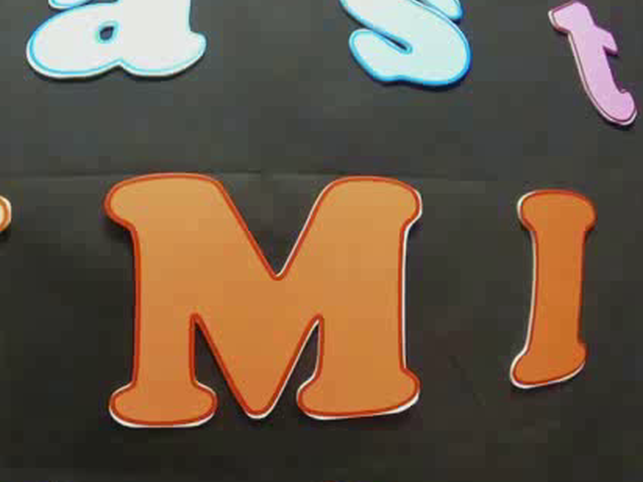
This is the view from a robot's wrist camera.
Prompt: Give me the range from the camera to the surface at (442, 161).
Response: 0.643m

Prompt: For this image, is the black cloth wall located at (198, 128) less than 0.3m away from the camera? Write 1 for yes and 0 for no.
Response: 0

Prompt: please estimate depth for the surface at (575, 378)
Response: 0.636m

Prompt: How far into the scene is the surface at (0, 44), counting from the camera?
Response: 0.533m

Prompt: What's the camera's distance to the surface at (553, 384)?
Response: 0.627m

